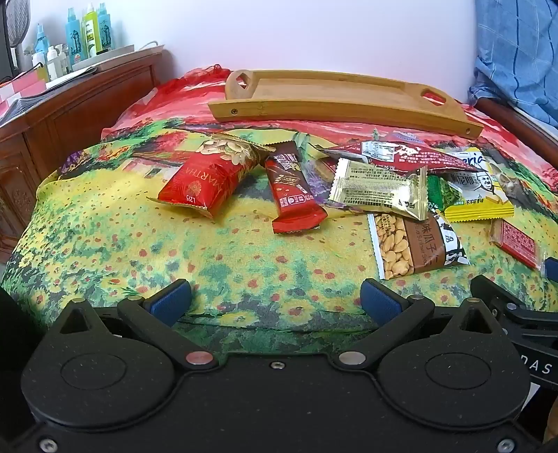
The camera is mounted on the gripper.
In this image, the depth of the point at <104, 220> is roughly 188 millimeters.
The point at <191, 297> and the point at <159, 74> differ in depth, and the closer of them is the point at <191, 297>.
The estimated depth of the point at <236, 229> from the camera is 177 millimeters.
